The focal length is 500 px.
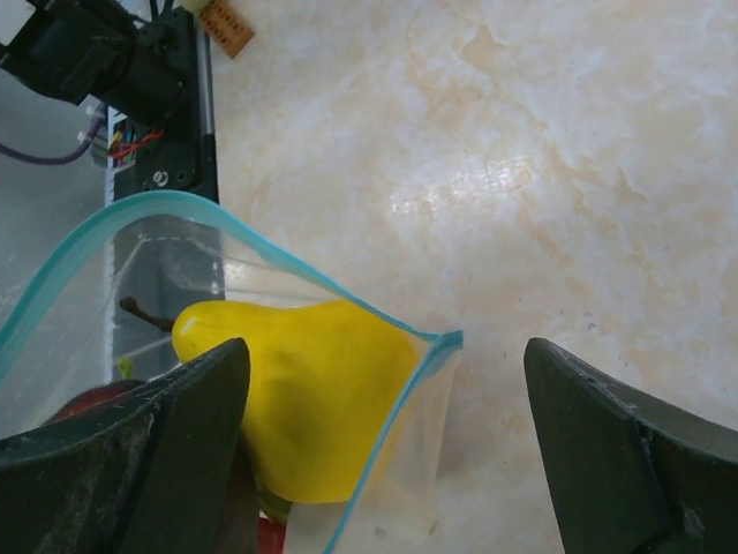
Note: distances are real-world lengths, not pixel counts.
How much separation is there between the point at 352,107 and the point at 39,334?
0.366 metres

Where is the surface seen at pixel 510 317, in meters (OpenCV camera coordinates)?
(0.089, 0.026, 0.310)

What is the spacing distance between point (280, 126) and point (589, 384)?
0.379m

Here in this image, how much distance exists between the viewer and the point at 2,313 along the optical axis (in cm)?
53.2

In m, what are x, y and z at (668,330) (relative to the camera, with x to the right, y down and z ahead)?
(0.168, 0.030, 0.269)

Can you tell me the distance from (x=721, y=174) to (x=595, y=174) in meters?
0.068

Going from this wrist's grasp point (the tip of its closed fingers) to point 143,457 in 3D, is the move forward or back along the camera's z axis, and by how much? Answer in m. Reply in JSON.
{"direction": "back", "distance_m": 0.061}

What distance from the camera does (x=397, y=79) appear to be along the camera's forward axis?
1.266 feet

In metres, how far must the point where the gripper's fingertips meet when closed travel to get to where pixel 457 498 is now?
0.196

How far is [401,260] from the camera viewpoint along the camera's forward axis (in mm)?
351

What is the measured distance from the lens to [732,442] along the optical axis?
7.3 cm

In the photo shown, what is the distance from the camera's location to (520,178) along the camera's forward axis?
32.6cm

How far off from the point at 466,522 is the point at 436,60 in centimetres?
32.0

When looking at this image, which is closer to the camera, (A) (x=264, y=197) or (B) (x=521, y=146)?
(B) (x=521, y=146)

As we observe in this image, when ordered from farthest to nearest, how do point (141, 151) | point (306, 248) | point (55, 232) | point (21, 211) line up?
point (21, 211) > point (55, 232) > point (141, 151) > point (306, 248)

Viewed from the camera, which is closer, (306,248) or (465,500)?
(465,500)

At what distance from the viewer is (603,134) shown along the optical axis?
0.307m

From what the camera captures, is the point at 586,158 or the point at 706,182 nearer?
the point at 706,182

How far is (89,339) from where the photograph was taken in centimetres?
46.5

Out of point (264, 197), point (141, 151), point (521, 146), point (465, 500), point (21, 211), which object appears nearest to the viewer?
point (465, 500)

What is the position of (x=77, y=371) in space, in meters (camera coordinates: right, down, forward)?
(-0.262, 0.085, 0.463)

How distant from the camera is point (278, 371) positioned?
0.590 ft

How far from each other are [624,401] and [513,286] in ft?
0.737

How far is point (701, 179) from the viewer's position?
27.7 cm

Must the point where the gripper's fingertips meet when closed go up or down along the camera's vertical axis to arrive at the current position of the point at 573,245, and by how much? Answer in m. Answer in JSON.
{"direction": "up", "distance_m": 0.041}

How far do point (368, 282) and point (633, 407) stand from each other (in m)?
0.275

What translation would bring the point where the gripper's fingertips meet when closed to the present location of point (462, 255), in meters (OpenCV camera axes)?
(0.058, -0.036, 0.183)
